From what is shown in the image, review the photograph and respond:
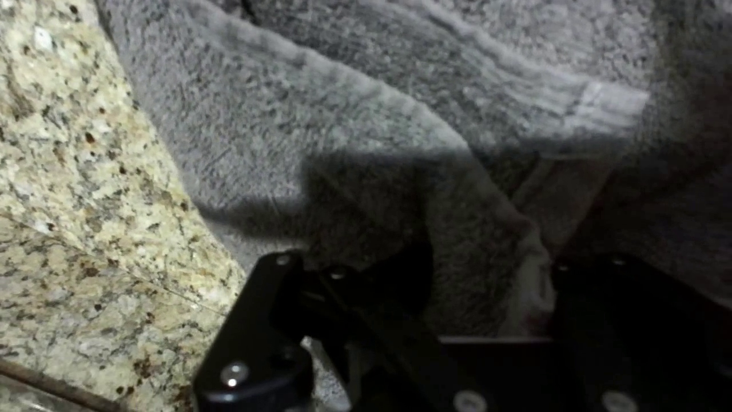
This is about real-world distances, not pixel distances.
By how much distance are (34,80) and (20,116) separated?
0.02 m

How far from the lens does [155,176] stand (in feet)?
0.73

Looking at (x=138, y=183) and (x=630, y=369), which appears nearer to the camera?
(x=630, y=369)

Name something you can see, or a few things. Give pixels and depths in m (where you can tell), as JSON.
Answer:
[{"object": "grey towel", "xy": [269, 114]}, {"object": "speckled counter", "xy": [80, 160], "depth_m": 0.224}]

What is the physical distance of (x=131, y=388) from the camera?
0.692 feet

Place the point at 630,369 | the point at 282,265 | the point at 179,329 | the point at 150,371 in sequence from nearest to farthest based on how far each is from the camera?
the point at 630,369
the point at 282,265
the point at 150,371
the point at 179,329

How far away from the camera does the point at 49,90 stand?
0.21 meters

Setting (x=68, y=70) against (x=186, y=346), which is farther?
(x=186, y=346)

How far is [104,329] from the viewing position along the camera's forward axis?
22.7 cm

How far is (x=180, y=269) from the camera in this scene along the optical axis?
0.25 meters

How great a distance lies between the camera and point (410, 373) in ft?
0.26

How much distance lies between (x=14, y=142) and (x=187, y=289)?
0.12 m

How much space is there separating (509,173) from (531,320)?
0.207 ft

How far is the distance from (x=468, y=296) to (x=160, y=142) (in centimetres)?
17.0

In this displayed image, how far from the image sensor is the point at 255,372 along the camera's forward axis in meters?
0.08

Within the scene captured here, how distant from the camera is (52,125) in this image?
0.707 ft

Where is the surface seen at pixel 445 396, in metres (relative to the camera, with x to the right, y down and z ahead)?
(0.013, 0.032, 0.071)

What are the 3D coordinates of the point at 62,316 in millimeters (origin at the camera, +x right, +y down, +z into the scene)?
(-161, 58, 221)
